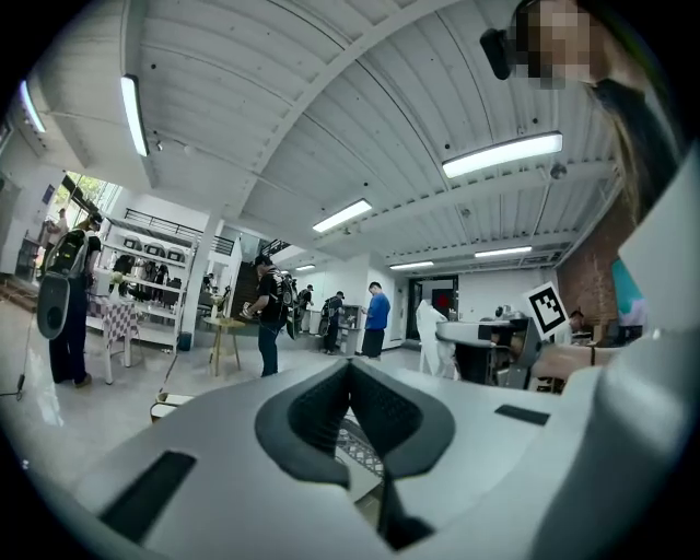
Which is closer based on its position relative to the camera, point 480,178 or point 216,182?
point 480,178

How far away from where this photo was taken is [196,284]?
7.922 ft

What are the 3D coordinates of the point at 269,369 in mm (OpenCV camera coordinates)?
(-976, 1121, 1784)

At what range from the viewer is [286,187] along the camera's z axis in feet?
7.665

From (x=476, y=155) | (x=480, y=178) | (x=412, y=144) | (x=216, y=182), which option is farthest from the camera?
(x=216, y=182)

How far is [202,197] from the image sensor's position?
2459 millimetres

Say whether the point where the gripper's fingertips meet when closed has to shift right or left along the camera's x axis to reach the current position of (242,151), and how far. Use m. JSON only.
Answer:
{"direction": "left", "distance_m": 1.380}

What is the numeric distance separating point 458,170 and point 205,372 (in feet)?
12.412

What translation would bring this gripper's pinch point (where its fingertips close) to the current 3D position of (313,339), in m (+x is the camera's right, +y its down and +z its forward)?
(-0.924, 1.537, 4.007)

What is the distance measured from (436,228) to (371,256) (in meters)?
1.944

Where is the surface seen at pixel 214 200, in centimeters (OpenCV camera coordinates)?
(-269.4, -158.4, 261.0)

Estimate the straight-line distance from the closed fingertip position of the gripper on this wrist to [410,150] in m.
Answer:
2.172

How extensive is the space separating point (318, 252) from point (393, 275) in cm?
240.8

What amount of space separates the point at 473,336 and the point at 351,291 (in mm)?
4369

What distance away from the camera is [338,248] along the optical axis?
4655mm

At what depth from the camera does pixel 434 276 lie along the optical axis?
16.271ft

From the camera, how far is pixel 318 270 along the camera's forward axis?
18.174 feet

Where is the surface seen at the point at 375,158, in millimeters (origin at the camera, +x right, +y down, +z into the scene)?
(326, -1445, 1698)

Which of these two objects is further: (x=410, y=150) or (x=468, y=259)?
(x=468, y=259)

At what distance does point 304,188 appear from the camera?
92.74 inches

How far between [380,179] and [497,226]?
252.1 cm

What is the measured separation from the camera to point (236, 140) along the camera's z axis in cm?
142.2

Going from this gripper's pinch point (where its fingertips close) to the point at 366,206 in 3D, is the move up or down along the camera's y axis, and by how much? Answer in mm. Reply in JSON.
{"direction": "up", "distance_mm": 997}

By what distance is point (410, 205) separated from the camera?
240.0 cm

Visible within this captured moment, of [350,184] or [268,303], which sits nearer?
[268,303]

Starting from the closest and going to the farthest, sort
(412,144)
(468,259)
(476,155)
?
1. (476,155)
2. (412,144)
3. (468,259)

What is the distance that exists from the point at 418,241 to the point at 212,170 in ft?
13.835
